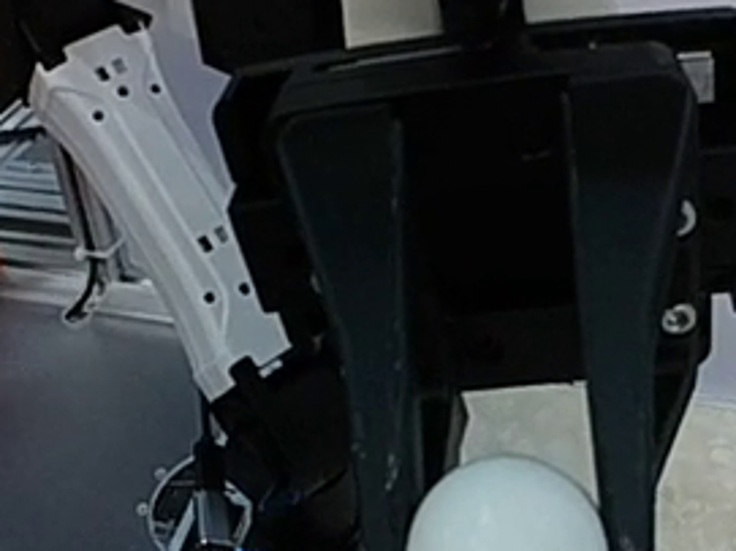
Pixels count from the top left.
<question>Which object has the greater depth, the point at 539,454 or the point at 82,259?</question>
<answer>The point at 82,259</answer>
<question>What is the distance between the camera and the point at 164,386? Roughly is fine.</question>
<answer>662 mm</answer>
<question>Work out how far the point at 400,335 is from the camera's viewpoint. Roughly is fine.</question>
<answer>125 mm</answer>
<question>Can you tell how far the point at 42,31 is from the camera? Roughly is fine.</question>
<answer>442 mm</answer>
